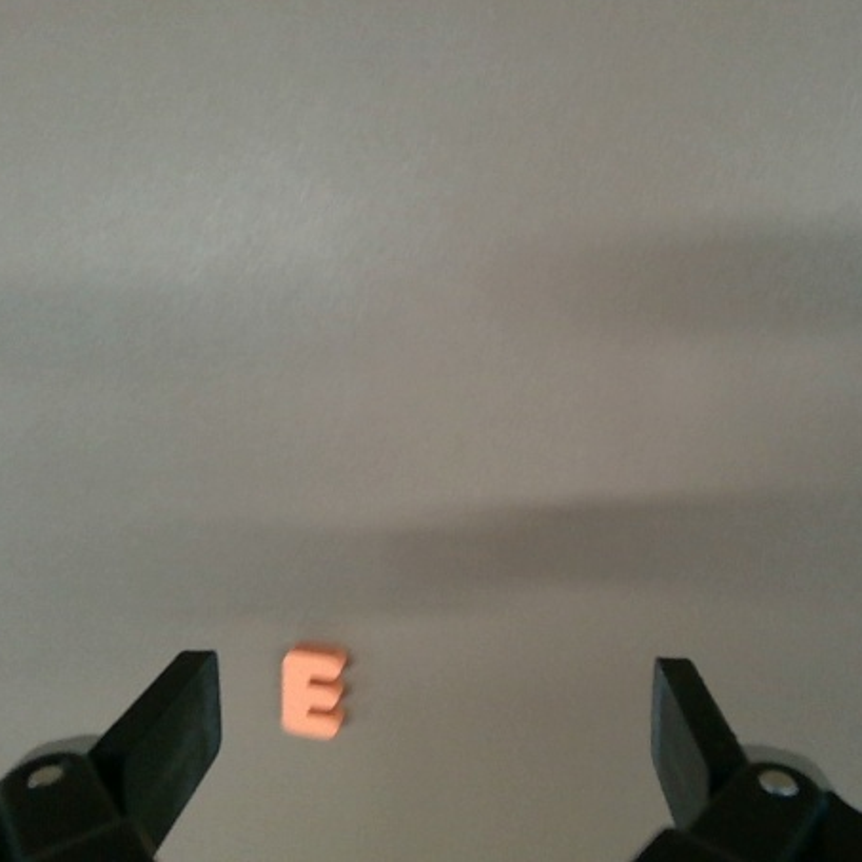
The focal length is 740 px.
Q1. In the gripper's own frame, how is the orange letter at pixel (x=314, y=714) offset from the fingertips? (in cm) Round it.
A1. 5 cm to the left / 5 cm down / 9 cm forward

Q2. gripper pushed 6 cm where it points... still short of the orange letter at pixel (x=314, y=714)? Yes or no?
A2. yes

